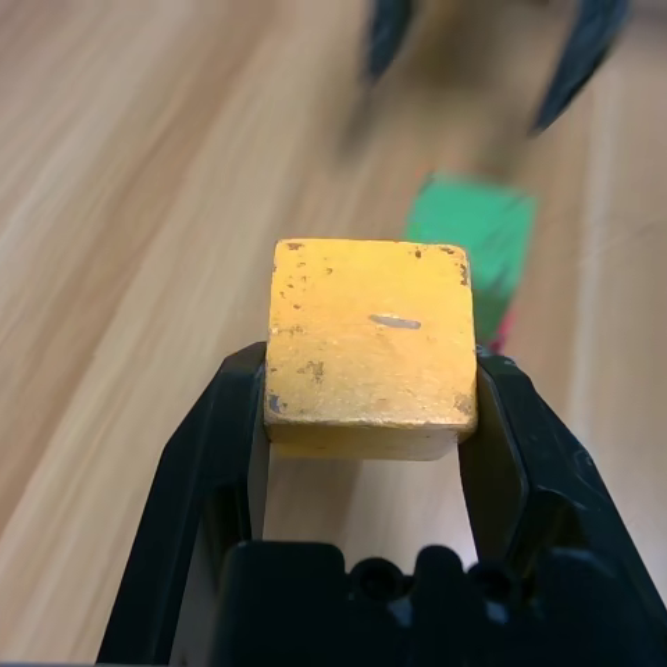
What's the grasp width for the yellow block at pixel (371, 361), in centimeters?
4.2 cm
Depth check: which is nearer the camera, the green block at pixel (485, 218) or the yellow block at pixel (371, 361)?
the yellow block
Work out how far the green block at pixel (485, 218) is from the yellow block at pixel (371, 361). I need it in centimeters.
9.9 cm
